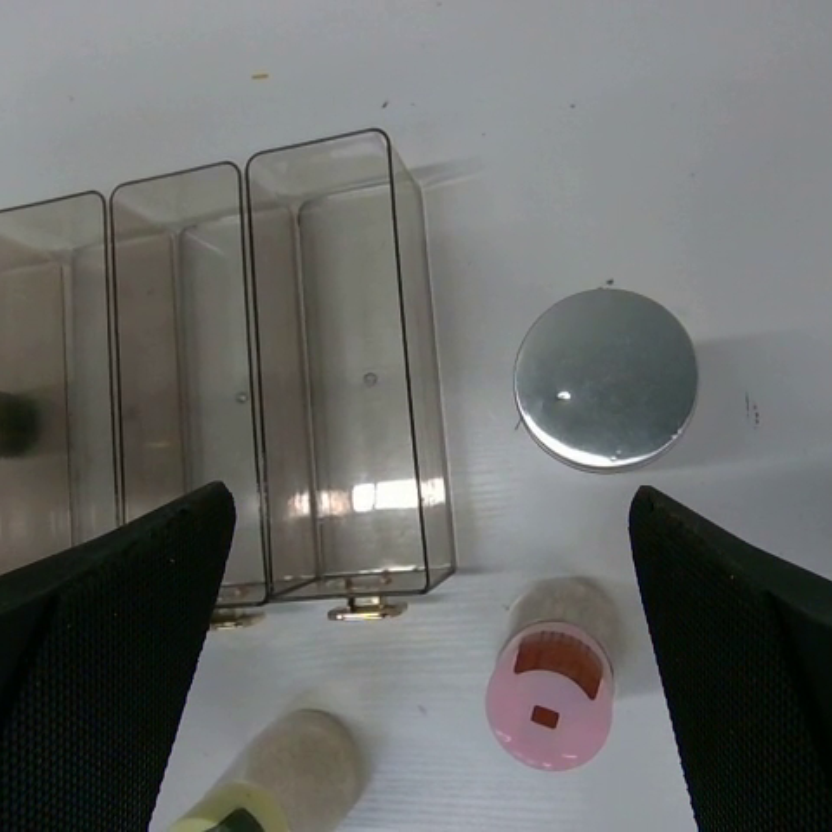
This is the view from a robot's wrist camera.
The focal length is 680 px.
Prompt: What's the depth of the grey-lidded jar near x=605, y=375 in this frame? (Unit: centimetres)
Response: 21.2cm.

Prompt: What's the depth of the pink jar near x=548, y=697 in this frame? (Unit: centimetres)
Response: 24.7cm.

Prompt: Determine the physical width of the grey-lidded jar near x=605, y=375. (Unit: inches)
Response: 2.2in.

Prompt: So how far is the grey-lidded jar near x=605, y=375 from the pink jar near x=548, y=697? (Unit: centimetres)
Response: 12.1cm.

